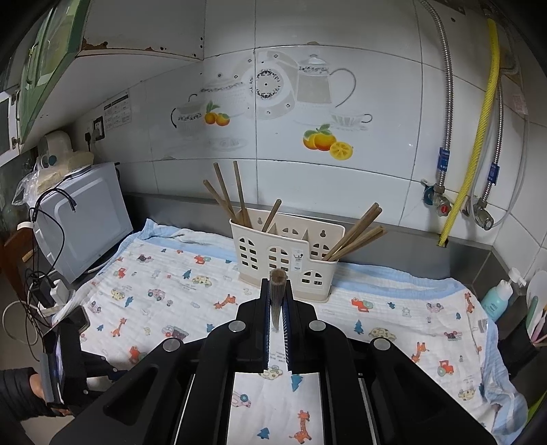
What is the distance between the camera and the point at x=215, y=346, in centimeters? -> Roughly 6.6 cm.
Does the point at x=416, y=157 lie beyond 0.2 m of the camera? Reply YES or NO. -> YES.
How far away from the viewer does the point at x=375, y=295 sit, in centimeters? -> Roughly 39.1 cm.
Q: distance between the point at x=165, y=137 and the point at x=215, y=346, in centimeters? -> Roughly 56.3 cm.
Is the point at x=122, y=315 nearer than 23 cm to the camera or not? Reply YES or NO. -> NO.
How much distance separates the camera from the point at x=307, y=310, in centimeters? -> Roughly 9.5 cm.
